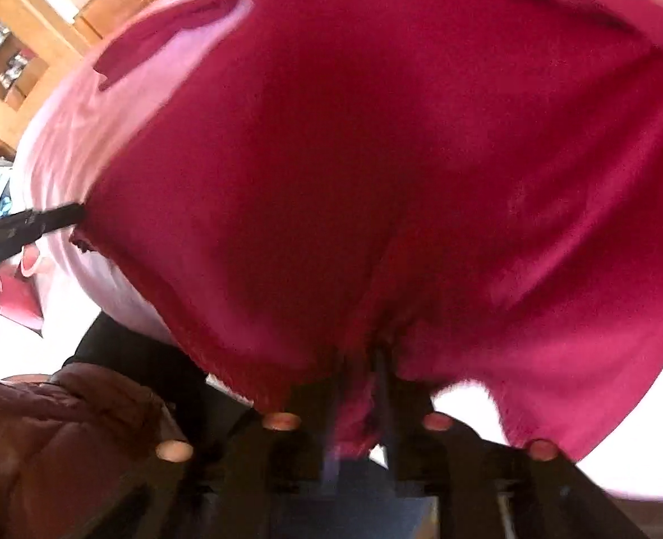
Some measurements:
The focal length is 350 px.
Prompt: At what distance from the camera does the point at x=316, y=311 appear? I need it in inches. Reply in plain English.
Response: Roughly 5.5 inches.

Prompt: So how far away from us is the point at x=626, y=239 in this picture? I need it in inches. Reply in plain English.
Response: That's 4.0 inches.

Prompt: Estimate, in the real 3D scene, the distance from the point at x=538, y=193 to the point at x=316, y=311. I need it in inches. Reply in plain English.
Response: Roughly 4.0 inches in a straight line.

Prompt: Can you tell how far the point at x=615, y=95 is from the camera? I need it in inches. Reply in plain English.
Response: The depth is 4.2 inches.

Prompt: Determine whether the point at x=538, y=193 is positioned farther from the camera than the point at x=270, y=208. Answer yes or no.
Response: No

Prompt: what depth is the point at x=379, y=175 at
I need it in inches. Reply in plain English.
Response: The point at x=379, y=175 sits about 5.4 inches away.

